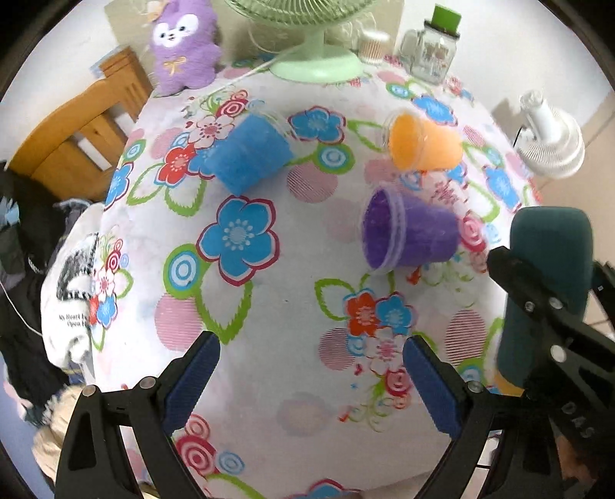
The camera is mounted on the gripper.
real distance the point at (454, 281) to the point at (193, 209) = 29 centimeters.
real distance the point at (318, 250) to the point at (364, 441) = 19 centimeters.
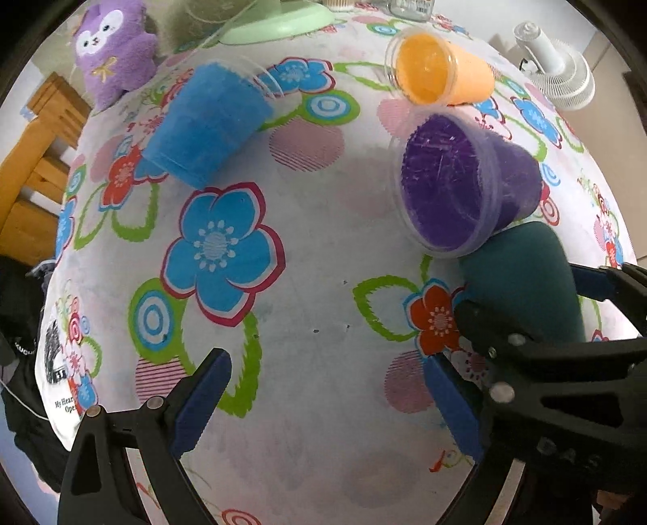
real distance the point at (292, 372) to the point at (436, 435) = 10 centimeters.
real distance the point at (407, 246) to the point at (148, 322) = 18 centimeters.
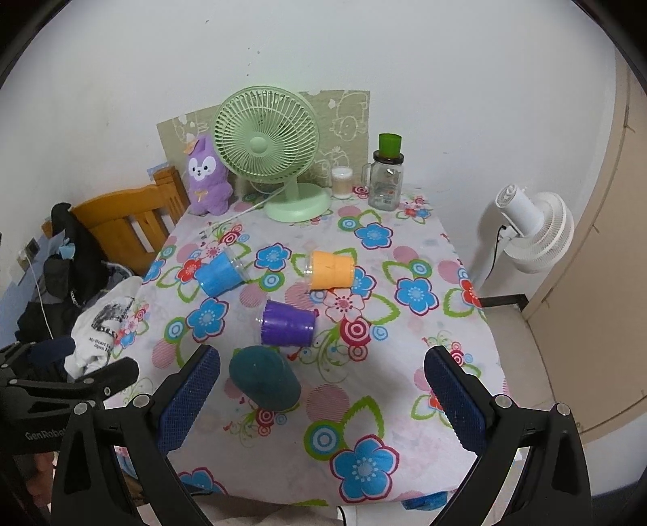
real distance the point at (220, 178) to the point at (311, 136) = 30 centimeters.
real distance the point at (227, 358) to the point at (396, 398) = 26 centimeters.
